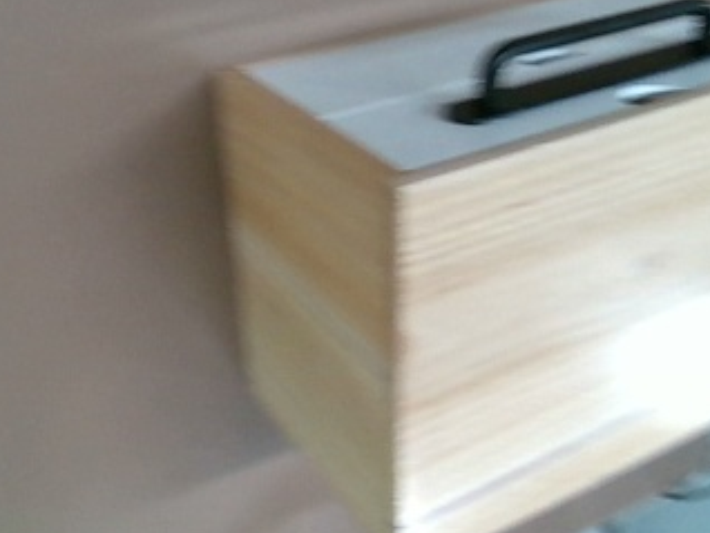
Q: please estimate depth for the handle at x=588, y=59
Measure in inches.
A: It's roughly 19.9 inches from the lens.
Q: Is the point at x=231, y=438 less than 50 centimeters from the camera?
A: Nope.
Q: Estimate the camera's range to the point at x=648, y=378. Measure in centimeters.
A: 55.6 centimeters from the camera.
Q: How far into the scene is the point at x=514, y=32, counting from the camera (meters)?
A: Roughly 0.582 meters.
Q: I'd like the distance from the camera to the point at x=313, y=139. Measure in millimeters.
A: About 438 millimeters.
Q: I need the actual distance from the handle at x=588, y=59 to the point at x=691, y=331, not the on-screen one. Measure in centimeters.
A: About 18.2 centimeters.
